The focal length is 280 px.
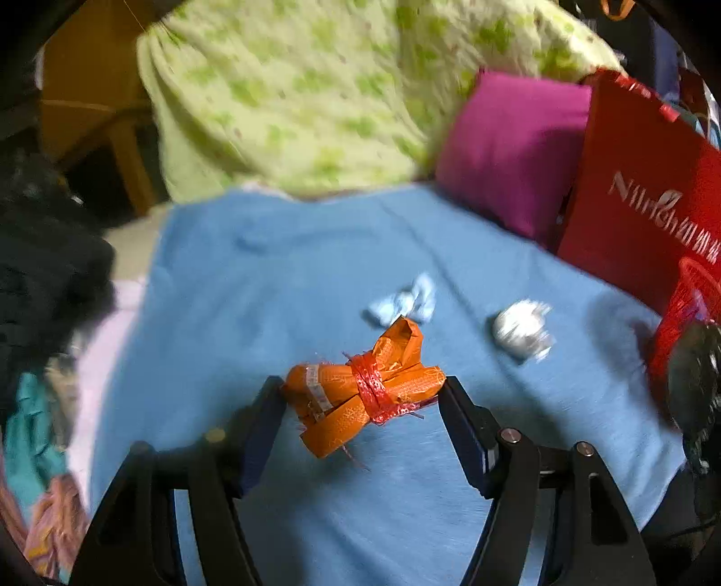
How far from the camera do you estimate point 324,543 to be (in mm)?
156

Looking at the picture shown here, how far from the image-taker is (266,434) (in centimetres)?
8.9

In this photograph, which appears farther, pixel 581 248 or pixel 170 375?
pixel 581 248

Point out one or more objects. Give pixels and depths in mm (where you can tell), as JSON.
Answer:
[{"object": "magenta cushion", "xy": [514, 149], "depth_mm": 374}, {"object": "green patterned pillow", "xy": [316, 90], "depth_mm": 667}, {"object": "red paper bag", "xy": [645, 194]}, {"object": "blue cloth", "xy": [271, 289], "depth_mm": 390}, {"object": "crumpled light blue paper", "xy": [401, 302], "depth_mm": 309}, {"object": "silver foil ball", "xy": [523, 331], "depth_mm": 246}]

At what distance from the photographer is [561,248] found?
364 mm

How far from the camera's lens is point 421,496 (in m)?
0.18

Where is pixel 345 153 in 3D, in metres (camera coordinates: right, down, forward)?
(-0.044, -0.455, 0.716)

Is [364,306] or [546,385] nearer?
[546,385]

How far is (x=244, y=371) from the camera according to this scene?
0.951ft

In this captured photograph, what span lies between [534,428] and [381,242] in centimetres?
34.9

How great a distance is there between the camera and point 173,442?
22.3cm

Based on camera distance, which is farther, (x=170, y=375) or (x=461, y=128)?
(x=461, y=128)

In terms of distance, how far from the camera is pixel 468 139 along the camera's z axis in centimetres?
46.6

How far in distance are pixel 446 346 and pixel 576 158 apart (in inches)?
15.00

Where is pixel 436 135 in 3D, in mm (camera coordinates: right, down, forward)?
(237, -543, 719)

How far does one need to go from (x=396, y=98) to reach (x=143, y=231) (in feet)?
2.81

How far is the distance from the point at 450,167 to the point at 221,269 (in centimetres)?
52.1

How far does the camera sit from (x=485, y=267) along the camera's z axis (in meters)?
0.38
